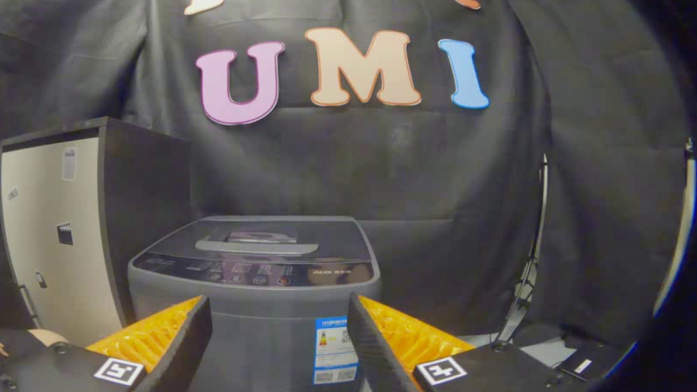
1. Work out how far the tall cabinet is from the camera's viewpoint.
25.3 cm.
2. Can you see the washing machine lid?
Yes.
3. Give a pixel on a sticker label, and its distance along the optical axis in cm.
(333,350), 35.4 cm
